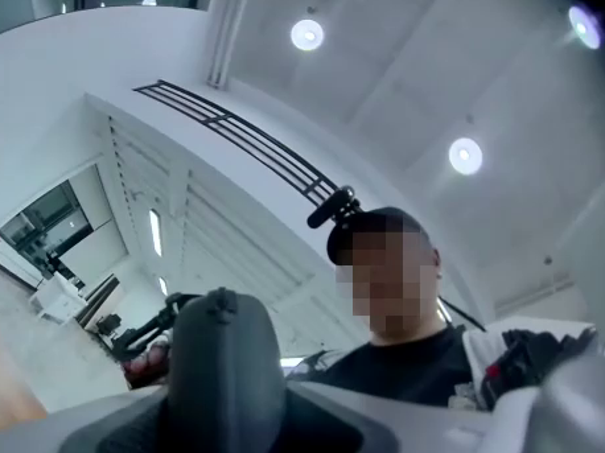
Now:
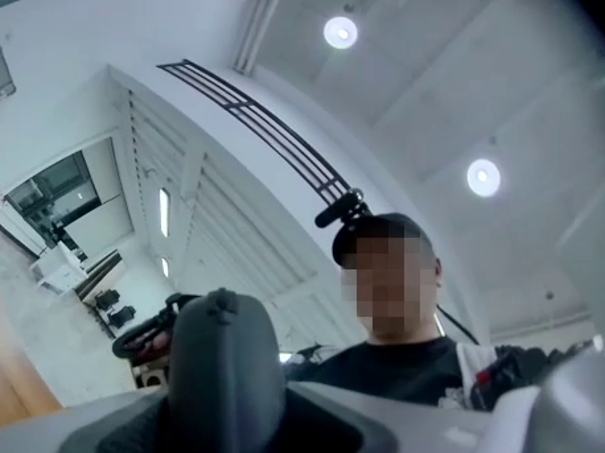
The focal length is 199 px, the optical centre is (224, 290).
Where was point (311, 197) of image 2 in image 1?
[298, 201]
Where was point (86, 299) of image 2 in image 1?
[88, 326]
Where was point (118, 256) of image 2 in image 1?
[115, 280]
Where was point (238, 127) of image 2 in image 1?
[218, 141]
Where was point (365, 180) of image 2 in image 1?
[350, 177]
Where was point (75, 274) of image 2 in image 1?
[74, 302]
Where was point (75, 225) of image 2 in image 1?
[70, 253]
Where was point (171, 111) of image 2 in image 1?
[151, 133]
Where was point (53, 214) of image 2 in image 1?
[47, 245]
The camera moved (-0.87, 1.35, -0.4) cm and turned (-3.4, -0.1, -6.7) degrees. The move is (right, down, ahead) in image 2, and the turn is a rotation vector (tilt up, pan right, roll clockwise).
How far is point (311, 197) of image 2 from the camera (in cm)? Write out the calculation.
Match in image 1: (298, 201)
Lens distortion: too large to triangulate
Depth ≈ 152.3 cm
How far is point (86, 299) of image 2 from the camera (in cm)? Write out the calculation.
Match in image 1: (88, 326)
Lens distortion: too large to triangulate
Depth ≈ 433.8 cm
